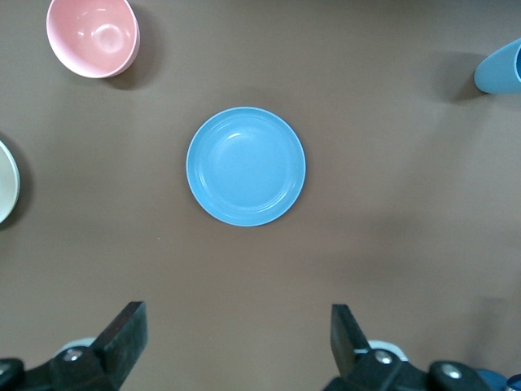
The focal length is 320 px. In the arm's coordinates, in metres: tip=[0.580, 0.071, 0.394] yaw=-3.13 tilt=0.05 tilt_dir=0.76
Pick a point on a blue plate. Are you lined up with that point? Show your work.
Blue plate: at (245, 167)
Going straight down, the gripper lands at: (263, 196)
Offset right in the image ≈ -0.030 m
Offset up in the image ≈ 0.051 m
Image right, in the arm's axes = (cos(yaw), sin(yaw)) = (cos(-3.13), sin(-3.13)) = (-1.000, -0.012)
Image up, in the arm's axes = (-sin(yaw), cos(yaw)) = (0.012, -1.000)
Move = offset right * image right + offset up * image up = -0.030 * (-1.000, -0.012) + 0.051 * (0.012, -1.000) = (0.031, -0.051) m
Goal = tip + move = (0.580, 0.071) + (0.031, -0.051) = (0.611, 0.020) m
Length of the move = sqrt(0.031^2 + (-0.051)^2) = 0.060 m
Lined up (within 0.02 m)? 0.060 >= 0.02, so no
